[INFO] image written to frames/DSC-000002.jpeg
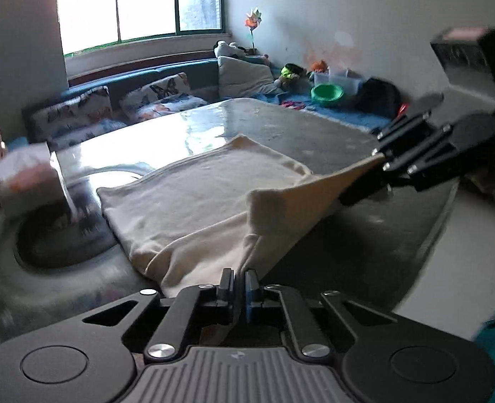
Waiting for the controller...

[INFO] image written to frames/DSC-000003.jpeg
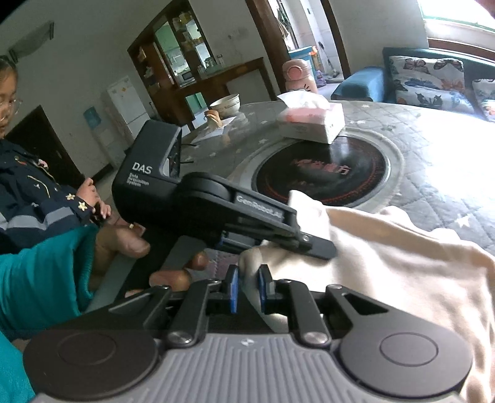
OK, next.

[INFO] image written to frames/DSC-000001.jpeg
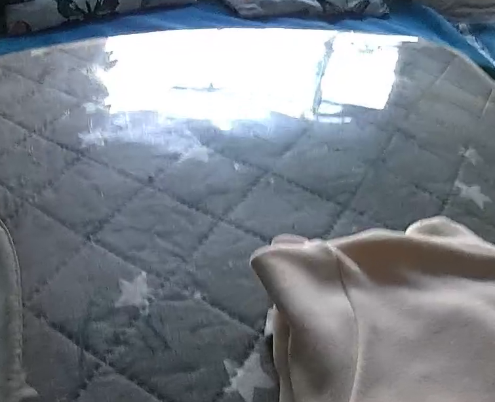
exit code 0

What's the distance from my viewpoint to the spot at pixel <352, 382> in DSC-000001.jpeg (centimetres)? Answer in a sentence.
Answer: The range from the camera to the spot at pixel <352, 382> in DSC-000001.jpeg is 17.0 cm.
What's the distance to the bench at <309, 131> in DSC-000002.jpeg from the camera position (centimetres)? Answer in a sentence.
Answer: The bench at <309, 131> in DSC-000002.jpeg appears at a camera distance of 57.7 cm.
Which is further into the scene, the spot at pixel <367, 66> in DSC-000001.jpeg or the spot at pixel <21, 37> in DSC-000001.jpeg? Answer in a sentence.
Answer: Of the spot at pixel <367, 66> in DSC-000001.jpeg and the spot at pixel <21, 37> in DSC-000001.jpeg, the one with the larger depth is the spot at pixel <21, 37> in DSC-000001.jpeg.
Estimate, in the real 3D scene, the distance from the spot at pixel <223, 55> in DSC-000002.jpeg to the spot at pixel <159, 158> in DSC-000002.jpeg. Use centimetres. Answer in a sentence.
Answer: The straight-line distance between the spot at pixel <223, 55> in DSC-000002.jpeg and the spot at pixel <159, 158> in DSC-000002.jpeg is 230.0 cm.
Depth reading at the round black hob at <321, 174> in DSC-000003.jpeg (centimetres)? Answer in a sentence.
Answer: From the lens, the round black hob at <321, 174> in DSC-000003.jpeg is about 35.8 cm away.
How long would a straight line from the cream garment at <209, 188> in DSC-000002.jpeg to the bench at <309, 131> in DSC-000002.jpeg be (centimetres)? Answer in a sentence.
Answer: distance from the cream garment at <209, 188> in DSC-000002.jpeg to the bench at <309, 131> in DSC-000002.jpeg is roughly 33.1 cm
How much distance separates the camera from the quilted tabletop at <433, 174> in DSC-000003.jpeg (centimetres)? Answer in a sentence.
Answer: Along the camera's viewing axis, the quilted tabletop at <433, 174> in DSC-000003.jpeg is 25.6 cm out.
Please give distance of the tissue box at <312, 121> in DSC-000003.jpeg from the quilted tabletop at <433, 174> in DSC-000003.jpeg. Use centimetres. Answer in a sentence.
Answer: From the tissue box at <312, 121> in DSC-000003.jpeg to the quilted tabletop at <433, 174> in DSC-000003.jpeg it is 24.3 cm.
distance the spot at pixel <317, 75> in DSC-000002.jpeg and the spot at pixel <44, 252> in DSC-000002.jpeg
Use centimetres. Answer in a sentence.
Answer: The spot at pixel <317, 75> in DSC-000002.jpeg and the spot at pixel <44, 252> in DSC-000002.jpeg are 231.7 cm apart.
